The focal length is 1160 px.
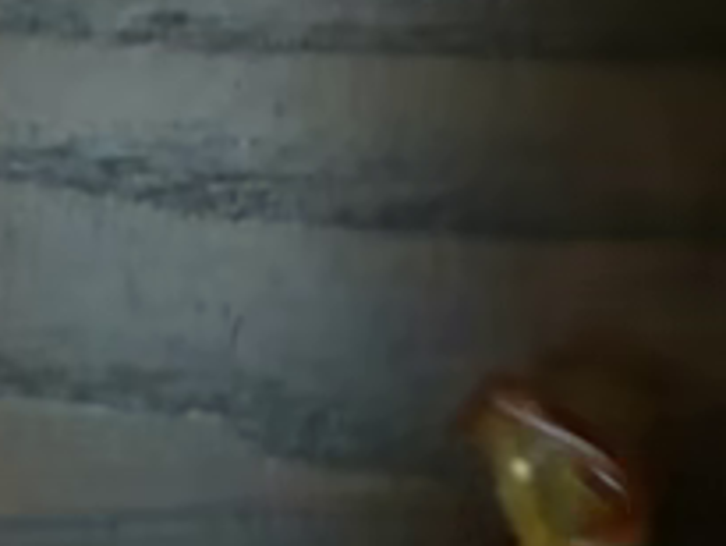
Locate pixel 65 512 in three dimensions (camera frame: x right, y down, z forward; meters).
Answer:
(-0.025, 0.021, 0.105)

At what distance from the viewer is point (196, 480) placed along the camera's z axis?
102 mm

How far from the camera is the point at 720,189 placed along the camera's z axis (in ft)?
0.296

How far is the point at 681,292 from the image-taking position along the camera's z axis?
92 mm

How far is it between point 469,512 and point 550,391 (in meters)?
0.013

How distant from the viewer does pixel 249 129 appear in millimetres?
97

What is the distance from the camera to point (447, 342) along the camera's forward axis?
0.096 m

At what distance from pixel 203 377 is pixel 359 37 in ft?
0.102

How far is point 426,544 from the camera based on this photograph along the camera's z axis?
0.099 metres

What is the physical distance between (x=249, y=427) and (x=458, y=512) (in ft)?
0.063

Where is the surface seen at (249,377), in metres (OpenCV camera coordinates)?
(-0.009, 0.009, 0.100)

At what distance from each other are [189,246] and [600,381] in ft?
0.117

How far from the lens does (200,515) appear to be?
0.337 ft

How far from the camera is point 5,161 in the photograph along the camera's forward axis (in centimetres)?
10.1

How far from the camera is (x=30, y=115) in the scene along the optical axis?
0.329 feet

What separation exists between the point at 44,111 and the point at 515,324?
0.137 ft

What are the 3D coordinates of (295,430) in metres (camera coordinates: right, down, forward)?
(-0.005, 0.013, 0.100)

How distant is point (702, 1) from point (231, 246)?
1.68 inches
